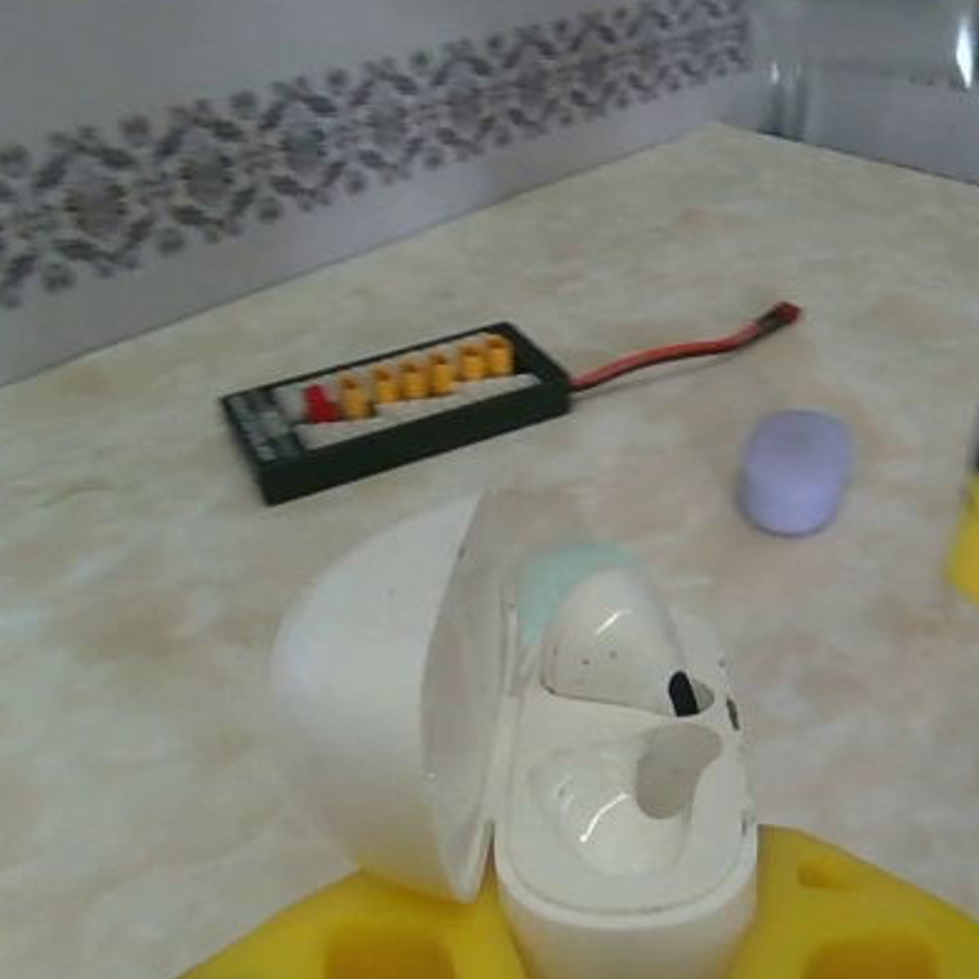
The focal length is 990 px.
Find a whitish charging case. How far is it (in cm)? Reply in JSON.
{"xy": [478, 693], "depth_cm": 7.9}
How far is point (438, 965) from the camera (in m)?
0.069
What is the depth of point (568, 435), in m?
0.438
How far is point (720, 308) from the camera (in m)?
0.540
